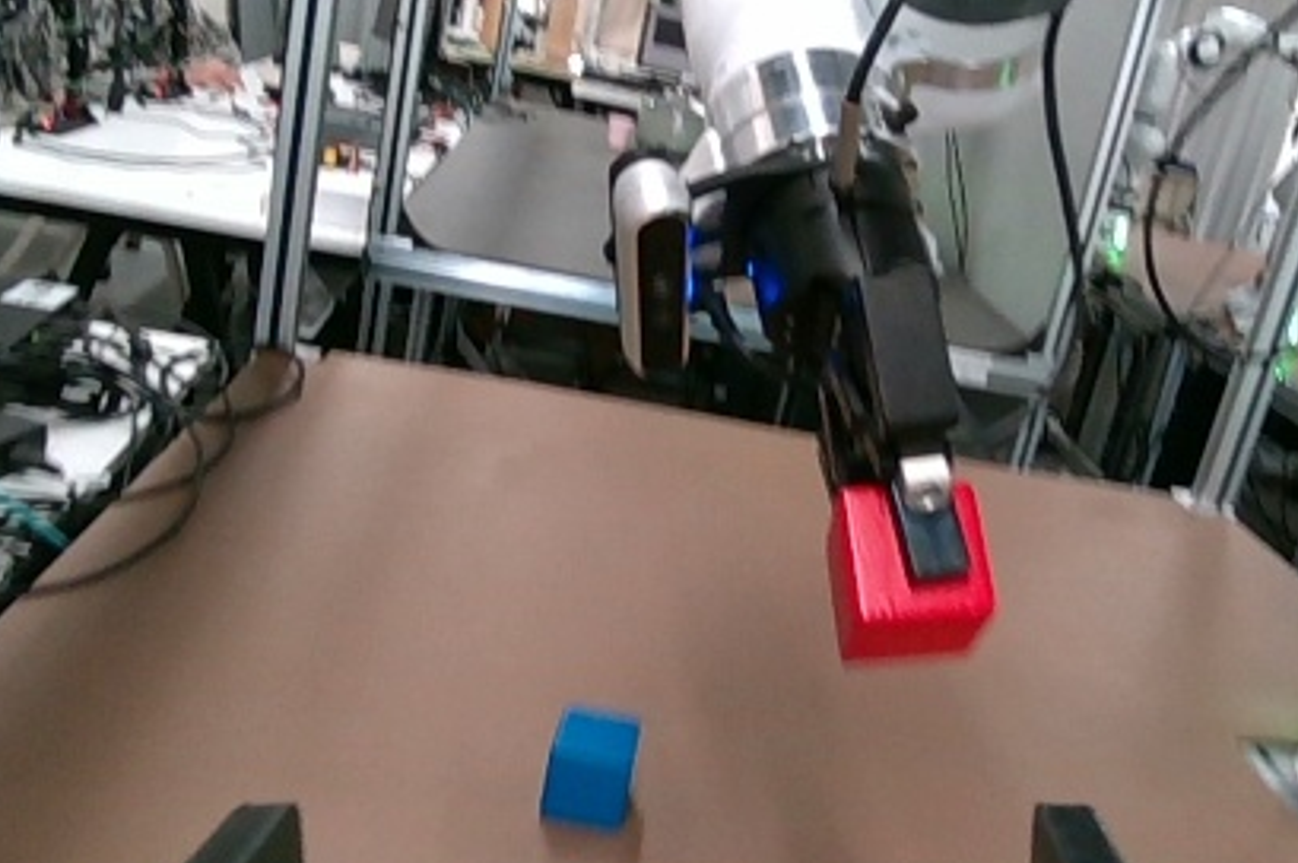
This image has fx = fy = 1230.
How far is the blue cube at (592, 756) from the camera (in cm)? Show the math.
Real size: about 6.7 cm
Edge pixels: (582, 824), (600, 712)
Size in the image = sqrt((600 - 582)^2 + (824 - 712)^2) = 113 px
Distance = focal length * real size / size in the image = 1230 * 6.7 / 113 = 72.9 cm
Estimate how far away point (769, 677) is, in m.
0.957
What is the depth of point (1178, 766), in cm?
95.6
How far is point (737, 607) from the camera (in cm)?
105.8
